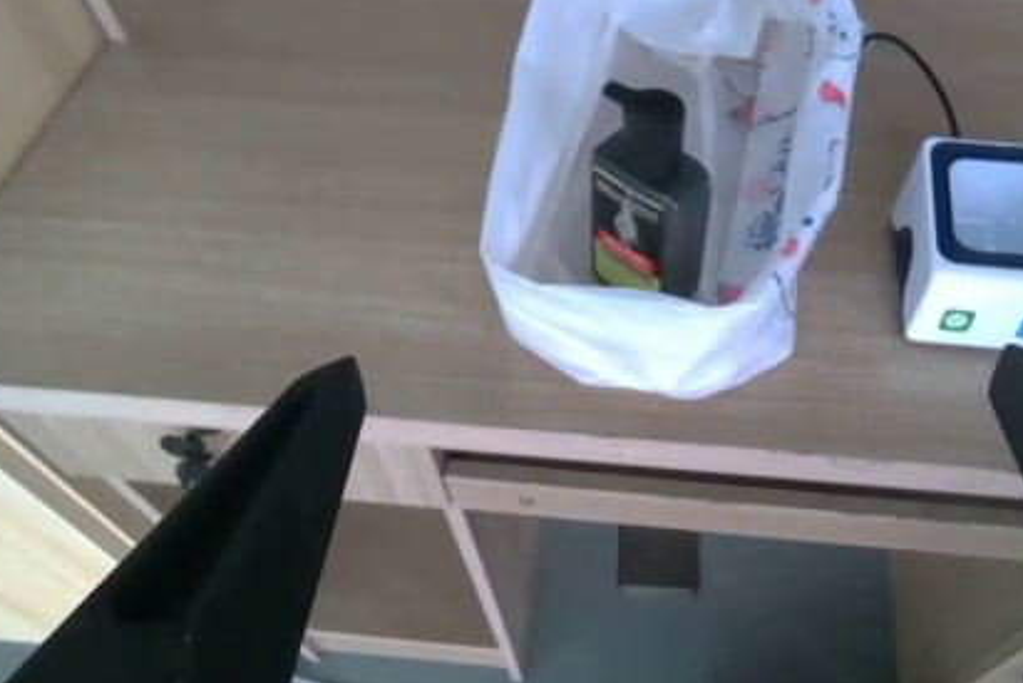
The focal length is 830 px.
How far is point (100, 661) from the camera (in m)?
0.076
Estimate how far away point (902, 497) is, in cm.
51.6
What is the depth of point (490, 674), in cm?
105.7
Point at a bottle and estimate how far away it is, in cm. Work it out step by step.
Position in the image: (651, 180)
Opposite edges: (592, 189), (708, 189)
Size in pixels = 708 - 592 = 116 px
Real size ≈ 6.2 cm
Depth = focal length · real size / size in pixels = 830 · 6.2 / 116 = 44.4 cm
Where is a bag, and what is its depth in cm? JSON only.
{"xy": [728, 28], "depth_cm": 56.6}
